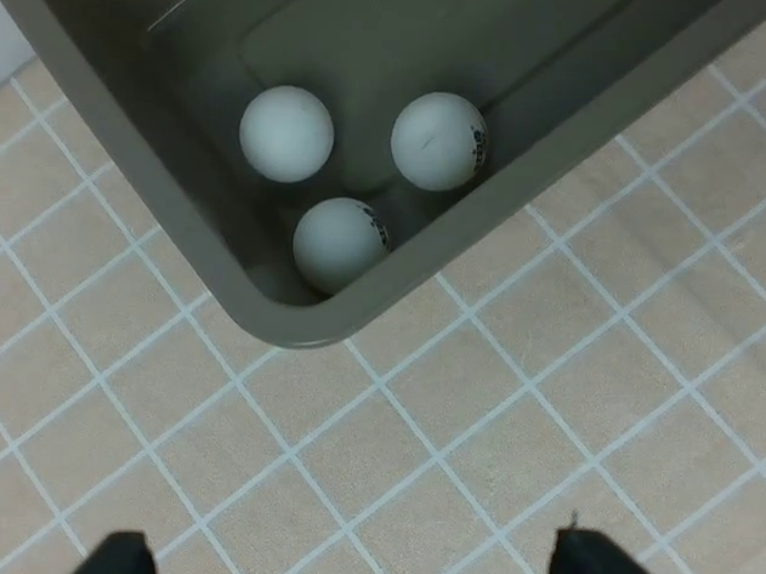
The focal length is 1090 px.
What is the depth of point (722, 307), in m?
0.44
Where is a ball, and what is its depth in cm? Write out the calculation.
Location: (442, 129)
Opposite edges: (438, 92), (438, 191)
Apparent span = 191 − 92 = 99 px
Actual span ≈ 3.9 cm
Depth = focal length × actual span / apparent span = 1090 × 3.9 / 99 = 42.9 cm
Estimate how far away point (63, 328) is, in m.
0.49
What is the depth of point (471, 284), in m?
0.46
